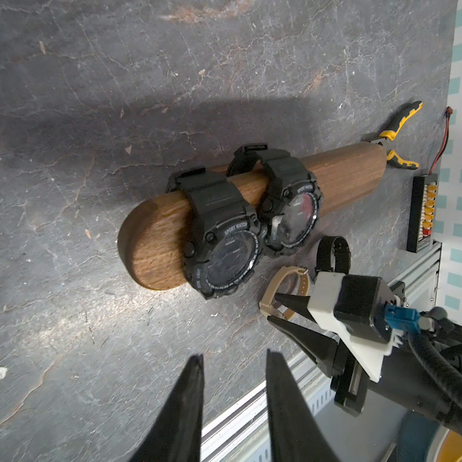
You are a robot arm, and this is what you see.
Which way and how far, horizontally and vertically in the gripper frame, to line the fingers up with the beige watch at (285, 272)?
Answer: 2.4 inches right / 3.8 inches down
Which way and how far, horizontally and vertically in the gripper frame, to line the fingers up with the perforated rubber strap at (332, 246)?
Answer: 5.1 inches right / 3.5 inches down
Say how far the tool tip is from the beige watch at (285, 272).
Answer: 8.6 inches
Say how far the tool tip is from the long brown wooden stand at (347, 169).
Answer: 7.1 inches
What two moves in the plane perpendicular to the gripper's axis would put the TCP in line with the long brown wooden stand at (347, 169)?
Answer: 3.8 inches right / 1.1 inches up
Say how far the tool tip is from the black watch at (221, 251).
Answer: 2.2 inches
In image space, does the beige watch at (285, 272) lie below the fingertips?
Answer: no
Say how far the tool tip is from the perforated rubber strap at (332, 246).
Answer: 10.9 inches
